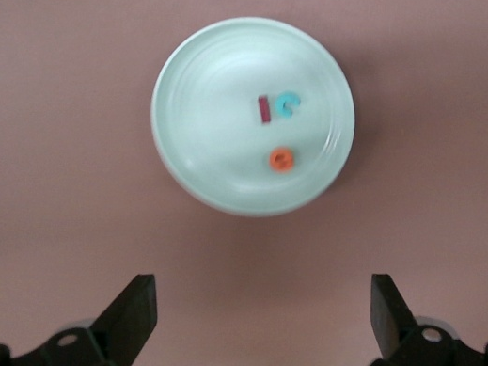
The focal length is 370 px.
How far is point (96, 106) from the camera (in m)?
0.376
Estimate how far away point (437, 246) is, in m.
0.425
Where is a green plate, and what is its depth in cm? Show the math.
Position in the image: (240, 73)
Edges: (151, 117), (354, 117)
Size in pixels = 354 − 151 = 203 px
Physical size ≈ 19.5 cm
Distance = focal length × physical size / size in pixels = 370 × 19.5 / 203 = 35.5 cm
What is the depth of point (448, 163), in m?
0.391
